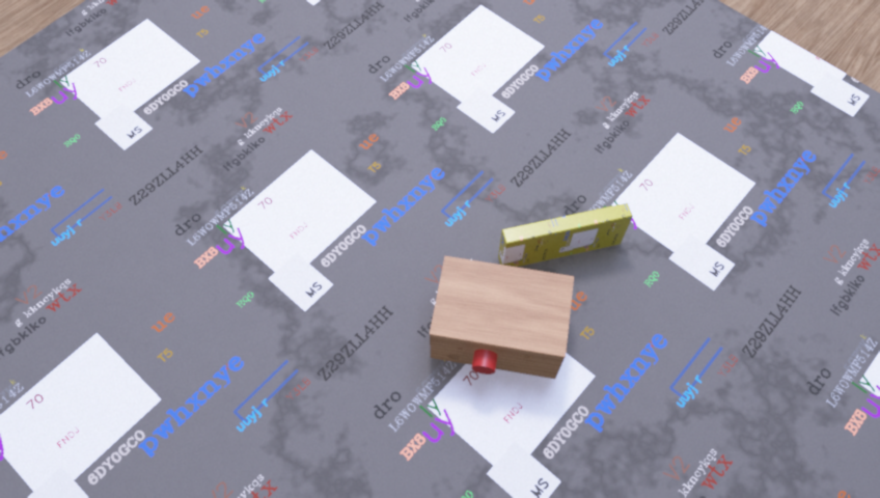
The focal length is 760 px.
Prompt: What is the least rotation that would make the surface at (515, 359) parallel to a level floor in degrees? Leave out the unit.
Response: 90

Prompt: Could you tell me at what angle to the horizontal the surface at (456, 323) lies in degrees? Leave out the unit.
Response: 0

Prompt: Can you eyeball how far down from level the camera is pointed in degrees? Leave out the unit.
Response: 63

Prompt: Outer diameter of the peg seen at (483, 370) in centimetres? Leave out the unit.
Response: 2

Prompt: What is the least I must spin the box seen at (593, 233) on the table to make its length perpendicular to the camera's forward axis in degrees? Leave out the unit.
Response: 14

